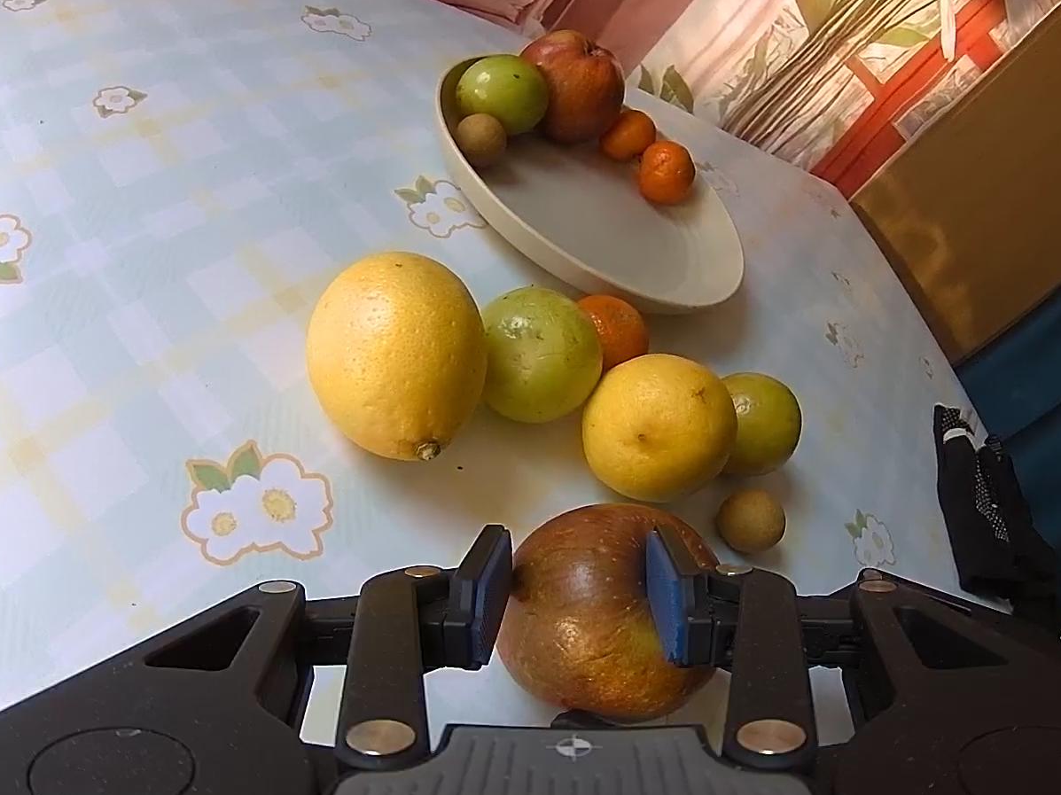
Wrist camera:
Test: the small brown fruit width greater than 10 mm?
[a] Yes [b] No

a

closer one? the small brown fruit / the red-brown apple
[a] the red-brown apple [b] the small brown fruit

a

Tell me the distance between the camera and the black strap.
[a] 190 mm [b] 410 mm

b

